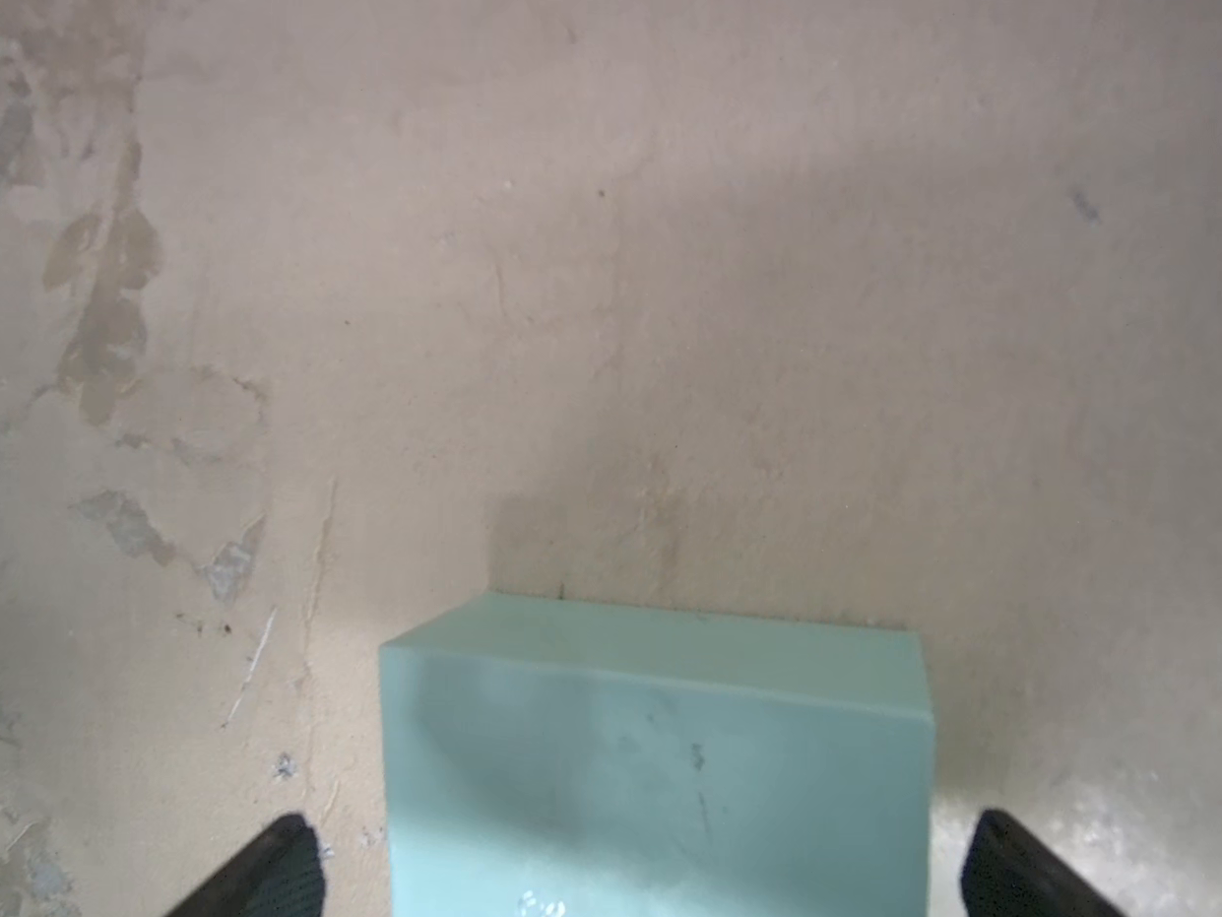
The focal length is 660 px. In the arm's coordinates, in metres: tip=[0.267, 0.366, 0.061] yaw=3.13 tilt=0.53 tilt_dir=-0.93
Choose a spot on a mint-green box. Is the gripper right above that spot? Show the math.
Mint-green box: at (660, 782)
Where the gripper would land: (642, 867)
Gap right in the picture ~ 0.003 m
Gap up in the picture ~ 0.012 m
Picture right, in the arm's axes = (cos(yaw), sin(yaw)) = (cos(3.13), sin(3.13)) = (-1.000, 0.012)
Picture up, in the arm's axes = (-sin(yaw), cos(yaw)) = (-0.012, -1.000)
Move = gap right * picture right + gap up * picture up = 0.003 * (-1.000, 0.012) + 0.012 * (-0.012, -1.000) = (-0.003, -0.012) m
New position = tip + move = (0.267, 0.366) + (-0.003, -0.012) = (0.264, 0.354) m
Distance to move = sqrt((-0.003)**2 + (-0.012)**2) = 0.012 m
Lined up (within 0.02 m)? 0.012 < 0.02, so yes
